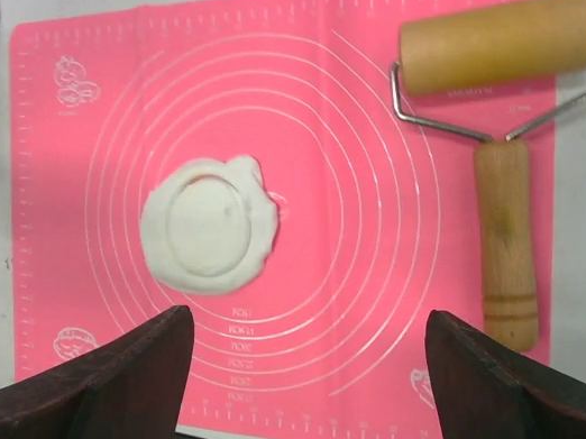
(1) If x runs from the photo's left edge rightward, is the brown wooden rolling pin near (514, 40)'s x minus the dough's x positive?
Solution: yes
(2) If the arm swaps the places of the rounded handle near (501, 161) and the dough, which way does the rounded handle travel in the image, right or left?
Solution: left
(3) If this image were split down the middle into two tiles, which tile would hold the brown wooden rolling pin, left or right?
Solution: right
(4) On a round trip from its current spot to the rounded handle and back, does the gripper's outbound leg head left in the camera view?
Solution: no
